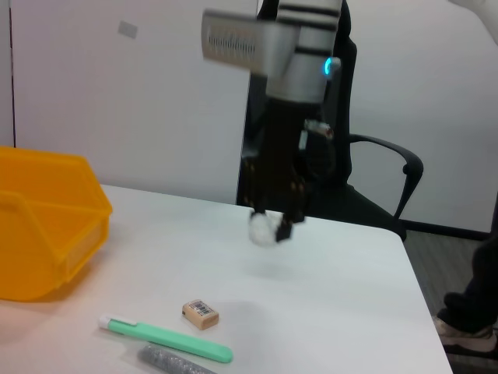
Q: Figure out the length of the eraser @ [196, 311]. A rough figure will do. Spell it out.
A: Three centimetres.
Q: The eraser @ [196, 311] width? A rough figure will do. Spell it out.
A: Two centimetres.
Q: How far into the scene is the eraser @ [196, 311], counting from the camera? A rough figure will do. Spell it out.
A: Forty-six centimetres.
